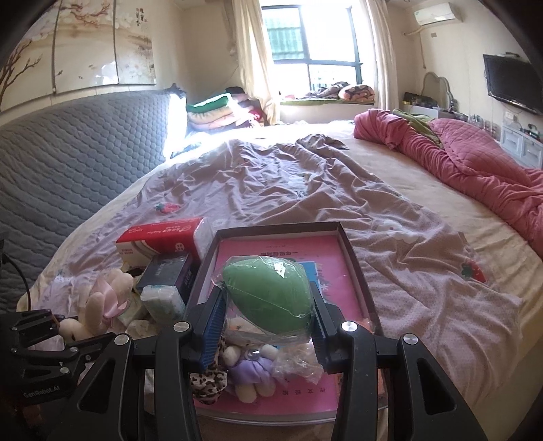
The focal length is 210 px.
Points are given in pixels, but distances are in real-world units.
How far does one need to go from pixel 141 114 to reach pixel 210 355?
1470 mm

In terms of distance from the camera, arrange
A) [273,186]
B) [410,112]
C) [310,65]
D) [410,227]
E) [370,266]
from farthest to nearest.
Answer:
[310,65], [410,112], [273,186], [410,227], [370,266]

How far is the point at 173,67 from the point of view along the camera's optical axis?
1.648m

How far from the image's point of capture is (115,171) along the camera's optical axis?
0.805m

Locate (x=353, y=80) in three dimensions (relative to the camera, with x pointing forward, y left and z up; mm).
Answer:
(2678, -1480, 2616)

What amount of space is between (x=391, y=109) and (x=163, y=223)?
3123 millimetres

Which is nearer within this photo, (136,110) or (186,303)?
(186,303)

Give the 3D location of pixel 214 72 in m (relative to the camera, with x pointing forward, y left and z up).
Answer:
(2.124, 0.704, 2.124)

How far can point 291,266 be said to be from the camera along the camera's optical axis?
10.8cm

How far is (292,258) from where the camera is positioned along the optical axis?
1.104ft

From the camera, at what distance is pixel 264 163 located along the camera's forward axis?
778 mm

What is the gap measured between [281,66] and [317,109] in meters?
1.114

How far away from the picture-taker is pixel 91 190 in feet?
2.121

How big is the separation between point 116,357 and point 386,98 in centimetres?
324.4

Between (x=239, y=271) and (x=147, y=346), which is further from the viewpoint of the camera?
(x=239, y=271)

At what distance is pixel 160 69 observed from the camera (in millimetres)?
1411

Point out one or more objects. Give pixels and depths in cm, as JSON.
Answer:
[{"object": "small plush doll", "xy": [251, 370], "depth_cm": 16.8}, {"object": "tissue box", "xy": [160, 237], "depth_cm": 30.3}, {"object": "bed", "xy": [424, 271], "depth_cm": 26.3}, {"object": "wrapped green sponge", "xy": [268, 293], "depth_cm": 9.7}, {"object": "tissue pack", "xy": [163, 302], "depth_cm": 21.8}, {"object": "shallow tray", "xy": [337, 262], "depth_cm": 31.4}]

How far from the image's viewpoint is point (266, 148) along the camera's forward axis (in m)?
0.888
